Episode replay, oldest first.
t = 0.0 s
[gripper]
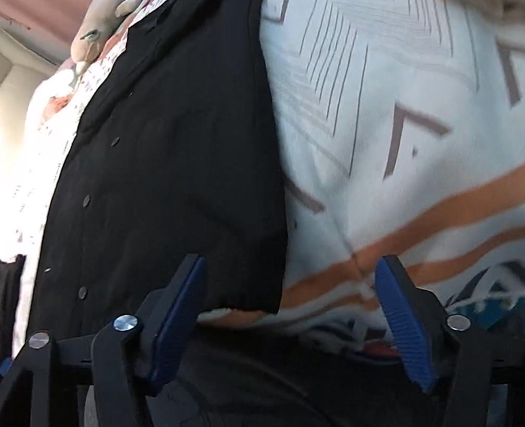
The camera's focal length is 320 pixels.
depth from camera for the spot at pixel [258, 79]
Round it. Approximately 23 centimeters
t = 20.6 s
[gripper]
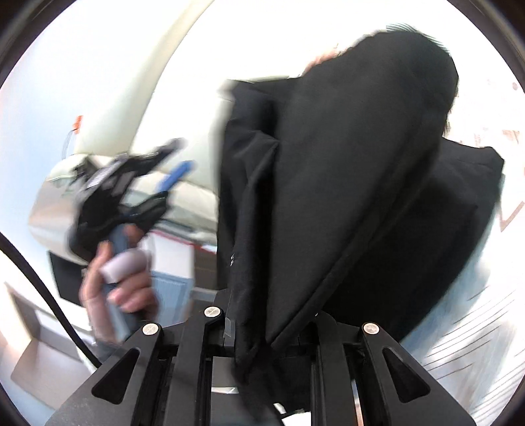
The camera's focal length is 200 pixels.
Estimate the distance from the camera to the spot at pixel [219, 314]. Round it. Approximately 9 centimeters
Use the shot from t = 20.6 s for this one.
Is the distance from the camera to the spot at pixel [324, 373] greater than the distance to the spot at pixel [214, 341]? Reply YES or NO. NO
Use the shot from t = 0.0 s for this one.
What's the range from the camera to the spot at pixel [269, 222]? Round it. Approximately 19 centimeters
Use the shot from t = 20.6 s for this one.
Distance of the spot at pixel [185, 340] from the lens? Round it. Approximately 7 centimeters
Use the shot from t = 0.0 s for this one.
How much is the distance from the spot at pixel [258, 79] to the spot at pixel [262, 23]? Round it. Approximately 8 centimeters
